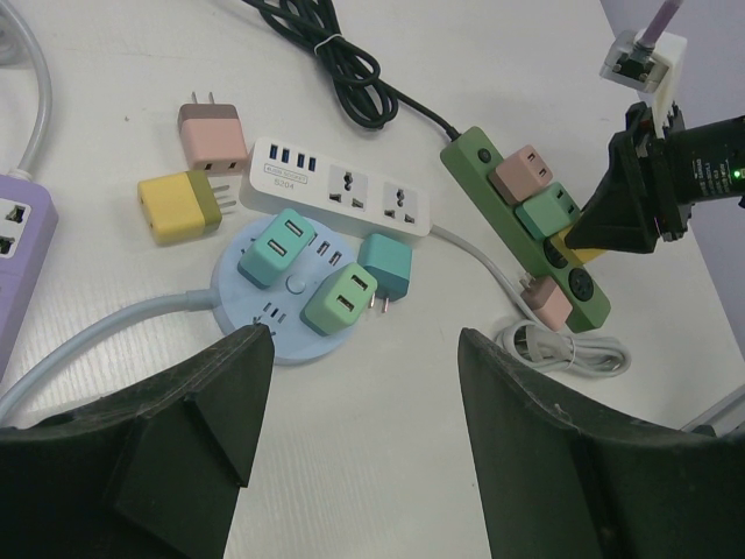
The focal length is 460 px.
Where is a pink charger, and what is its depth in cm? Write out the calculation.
Location: (211, 128)
Edge pixels: (204, 104), (220, 173)
Size in pixels = √((220 - 204)² + (173 - 104)²) = 71 px
True size ≈ 5.0 cm
Depth = focal length · true size / size in pixels = 460 · 5.0 / 71 = 32.4 cm
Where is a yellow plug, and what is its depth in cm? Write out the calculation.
Location: (179, 203)
Edge pixels: (145, 214), (215, 199)
Size in pixels = √((215 - 145)² + (214 - 199)²) = 72 px
True size ≈ 4.6 cm
Depth = focal length · true size / size in pixels = 460 · 4.6 / 72 = 29.4 cm
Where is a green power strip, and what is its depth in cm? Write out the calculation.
Location: (472, 156)
Edge pixels: (457, 139), (600, 326)
Size in pixels = √((600 - 457)² + (326 - 139)²) = 235 px
True size ≈ 24.3 cm
Depth = focal length · true size / size in pixels = 460 · 24.3 / 235 = 47.6 cm
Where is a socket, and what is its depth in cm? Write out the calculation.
Location: (355, 200)
Edge pixels: (249, 170), (429, 217)
Size in pixels = √((429 - 249)² + (217 - 170)²) = 186 px
True size ≈ 15.5 cm
Depth = focal length · true size / size in pixels = 460 · 15.5 / 186 = 38.3 cm
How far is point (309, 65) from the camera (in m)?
0.42
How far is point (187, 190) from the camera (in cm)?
30.8
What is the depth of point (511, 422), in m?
0.09
